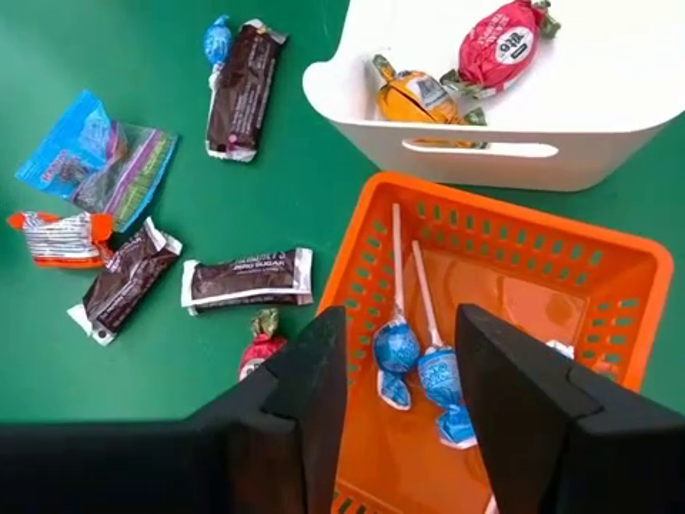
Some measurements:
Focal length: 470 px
Any idea how wide the orange-ended wrapper is? Approximately 1.2 inches.
The blue packet is how far from the camera? The camera is 11.7 inches from the blue packet.
Along the viewing direction, how far away is the orange basket? Roughly 6.8 inches from the viewpoint.
Give the 3D distance separating the orange-ended wrapper at (x=59, y=236) and the red-wrapped sweet at (x=500, y=44). It comes to 10.6 inches.
